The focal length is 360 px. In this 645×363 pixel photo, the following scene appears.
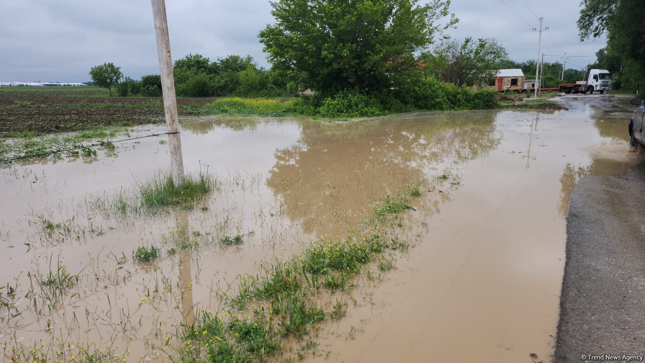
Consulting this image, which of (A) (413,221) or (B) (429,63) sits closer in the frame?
(A) (413,221)

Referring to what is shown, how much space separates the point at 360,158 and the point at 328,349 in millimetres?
7964

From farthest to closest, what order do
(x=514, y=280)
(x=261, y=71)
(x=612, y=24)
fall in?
(x=261, y=71), (x=612, y=24), (x=514, y=280)

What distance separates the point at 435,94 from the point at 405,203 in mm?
24345

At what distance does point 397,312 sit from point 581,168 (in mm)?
7880

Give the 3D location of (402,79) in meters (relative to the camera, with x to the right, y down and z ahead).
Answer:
(5.13, -6.56, 23.45)

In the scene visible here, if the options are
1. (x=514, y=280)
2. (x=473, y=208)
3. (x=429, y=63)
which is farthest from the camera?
(x=429, y=63)

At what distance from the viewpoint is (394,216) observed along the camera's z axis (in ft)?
19.2

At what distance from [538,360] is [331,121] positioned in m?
18.4

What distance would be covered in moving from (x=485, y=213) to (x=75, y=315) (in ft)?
18.6

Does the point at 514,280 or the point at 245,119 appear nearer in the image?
the point at 514,280

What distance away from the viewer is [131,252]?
4.82m

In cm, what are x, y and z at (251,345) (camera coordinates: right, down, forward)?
(-57, 132, 292)

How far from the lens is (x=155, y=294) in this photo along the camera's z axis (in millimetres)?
3854

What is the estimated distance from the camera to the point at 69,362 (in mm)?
2871

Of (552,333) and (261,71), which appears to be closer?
(552,333)

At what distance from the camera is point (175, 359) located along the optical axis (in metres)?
2.89

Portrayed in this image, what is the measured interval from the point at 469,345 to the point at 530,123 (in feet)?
61.2

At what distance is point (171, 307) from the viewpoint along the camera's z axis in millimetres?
3646

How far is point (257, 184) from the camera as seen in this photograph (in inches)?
322

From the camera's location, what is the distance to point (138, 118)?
21938mm

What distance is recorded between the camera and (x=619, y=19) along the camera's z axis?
20.4 metres

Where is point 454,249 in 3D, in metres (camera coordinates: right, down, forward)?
(1.70, 0.87, 4.69)
